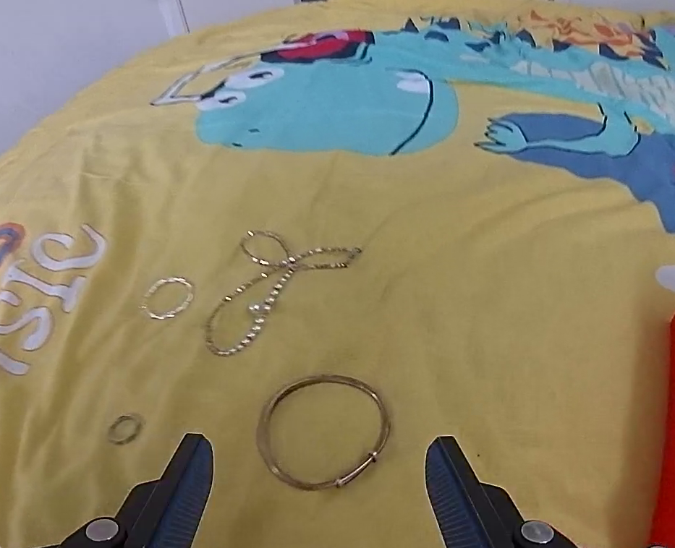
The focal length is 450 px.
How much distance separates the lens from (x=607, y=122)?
41.1 cm

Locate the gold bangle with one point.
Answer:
(324, 434)

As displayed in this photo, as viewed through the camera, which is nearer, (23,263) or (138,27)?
(23,263)

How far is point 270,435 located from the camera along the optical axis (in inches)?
8.89

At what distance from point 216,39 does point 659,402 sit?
1.05m

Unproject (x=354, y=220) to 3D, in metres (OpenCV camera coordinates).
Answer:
(0.013, -0.040, 0.335)

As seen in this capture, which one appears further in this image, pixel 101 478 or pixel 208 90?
pixel 208 90

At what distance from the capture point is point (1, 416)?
24.2 cm

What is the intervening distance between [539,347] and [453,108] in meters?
0.31

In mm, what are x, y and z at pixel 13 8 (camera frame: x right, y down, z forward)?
(-1239, -1114, 1177)

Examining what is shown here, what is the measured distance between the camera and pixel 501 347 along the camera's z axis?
24.3 centimetres

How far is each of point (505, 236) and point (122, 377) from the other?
28.1cm

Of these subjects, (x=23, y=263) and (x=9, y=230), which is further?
(x=9, y=230)

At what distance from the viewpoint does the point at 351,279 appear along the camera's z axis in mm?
296

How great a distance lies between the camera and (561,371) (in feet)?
0.74

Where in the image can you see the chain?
(266, 293)

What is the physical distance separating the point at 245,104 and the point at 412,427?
46.5 cm

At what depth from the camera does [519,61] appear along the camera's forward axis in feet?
1.84

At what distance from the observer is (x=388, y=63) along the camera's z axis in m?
0.58

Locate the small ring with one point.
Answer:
[125, 430]
